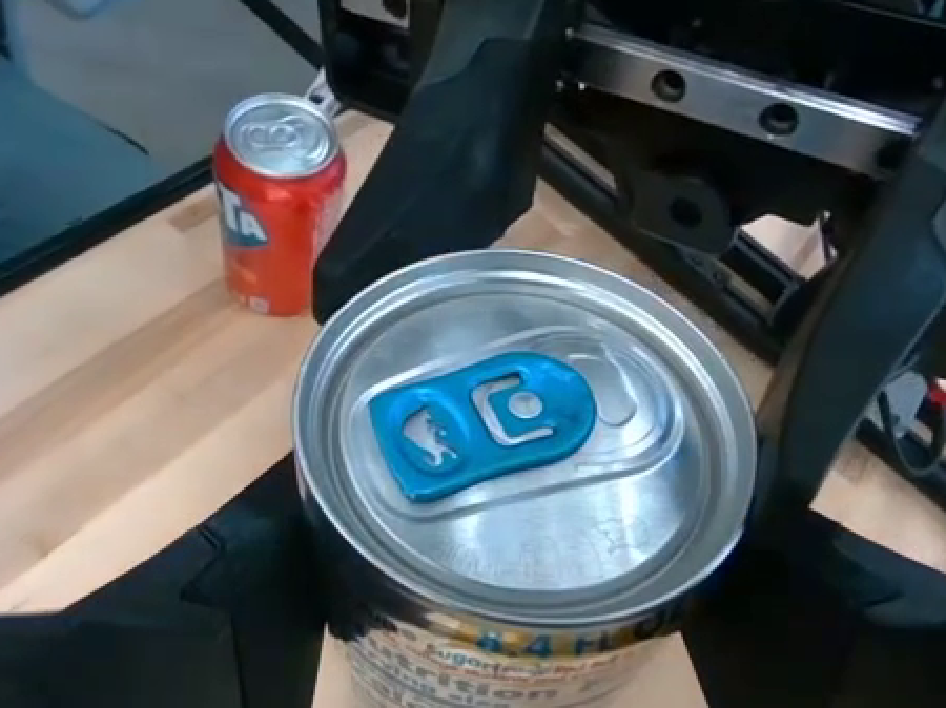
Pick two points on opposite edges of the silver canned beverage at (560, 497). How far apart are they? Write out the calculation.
Real size ≈ 5.0 cm
Edge pixels: (305, 497), (749, 497)
Apparent size = 749 − 305 = 444 px
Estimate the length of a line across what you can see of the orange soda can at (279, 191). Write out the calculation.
Real size ≈ 12.3 cm
Edge pixels: (279, 95), (279, 314)
Apparent size = 314 − 95 = 219 px
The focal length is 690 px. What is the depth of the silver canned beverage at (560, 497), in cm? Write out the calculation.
Distance = focal length × real size ÷ apparent size = 690 × 5.0 ÷ 444 = 7.8 cm
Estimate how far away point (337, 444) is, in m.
0.080
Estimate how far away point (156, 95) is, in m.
1.680
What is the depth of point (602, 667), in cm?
7.6
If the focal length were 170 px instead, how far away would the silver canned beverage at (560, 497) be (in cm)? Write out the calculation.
Distance = focal length × real size ÷ apparent size = 170 × 5.0 ÷ 444 = 1.9 cm
